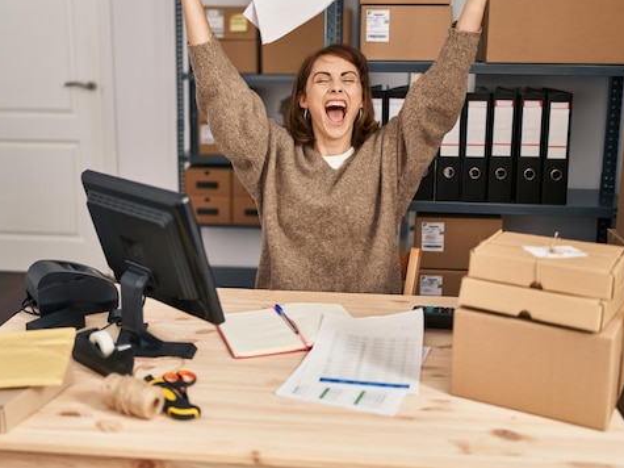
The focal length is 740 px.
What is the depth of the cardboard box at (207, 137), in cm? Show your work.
Opposite edges: (200, 122), (212, 155)
Physical size parallel to the image plane: about 16.4 cm
Size in the image = sqrt((212 - 200)^2 + (155 - 122)^2) = 35 px
Depth = focal length * physical size / size in the image = 740 * 16.4 / 35 = 346.7 cm
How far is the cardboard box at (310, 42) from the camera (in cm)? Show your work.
Opposite edges: (261, 69), (351, 20)
Physical size parallel to the image plane: about 44.3 cm
Size in the image = sqrt((351 - 261)^2 + (69 - 20)^2) = 102 px
Depth = focal length * physical size / size in the image = 740 * 44.3 / 102 = 321.4 cm
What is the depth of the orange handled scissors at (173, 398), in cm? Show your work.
Opposite edges: (143, 379), (196, 379)
Physical size parallel to the image plane: about 8.4 cm
Size in the image = 196 - 143 = 53 px
Depth = focal length * physical size / size in the image = 740 * 8.4 / 53 = 117.3 cm
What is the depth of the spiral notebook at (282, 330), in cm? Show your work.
Opposite edges: (218, 332), (349, 314)
Physical size parallel to the image plane: about 26.2 cm
Size in the image = sqrt((349 - 218)^2 + (332 - 314)^2) = 132 px
Depth = focal length * physical size / size in the image = 740 * 26.2 / 132 = 146.9 cm
